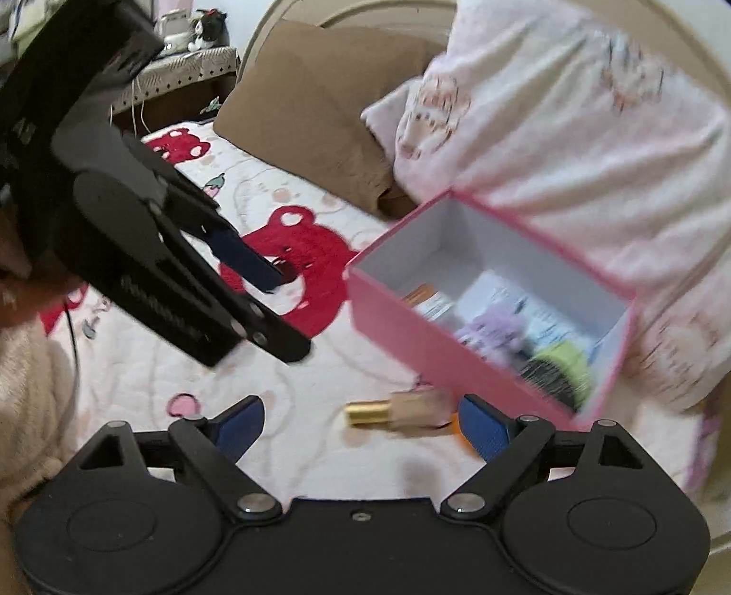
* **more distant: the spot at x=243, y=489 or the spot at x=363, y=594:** The spot at x=243, y=489.
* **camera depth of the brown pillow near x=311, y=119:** 61.5 cm.
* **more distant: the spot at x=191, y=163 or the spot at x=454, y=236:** The spot at x=191, y=163.
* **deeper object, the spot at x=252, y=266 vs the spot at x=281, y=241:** The spot at x=281, y=241.
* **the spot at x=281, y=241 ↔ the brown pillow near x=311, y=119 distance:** 26.5 cm.
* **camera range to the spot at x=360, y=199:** 56.2 cm.
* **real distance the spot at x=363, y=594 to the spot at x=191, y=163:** 86.9 cm.
